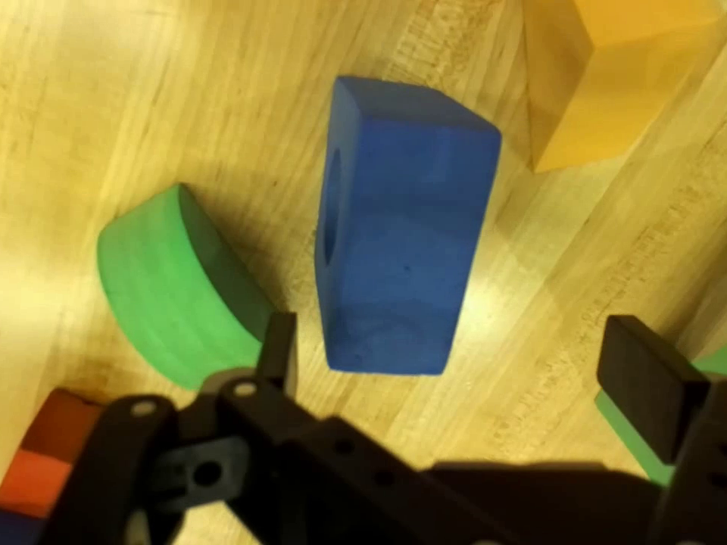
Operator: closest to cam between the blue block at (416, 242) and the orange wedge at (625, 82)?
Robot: blue block
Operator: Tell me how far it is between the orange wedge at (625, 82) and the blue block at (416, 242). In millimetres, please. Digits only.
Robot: 89
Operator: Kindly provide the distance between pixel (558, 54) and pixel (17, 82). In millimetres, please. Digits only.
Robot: 183
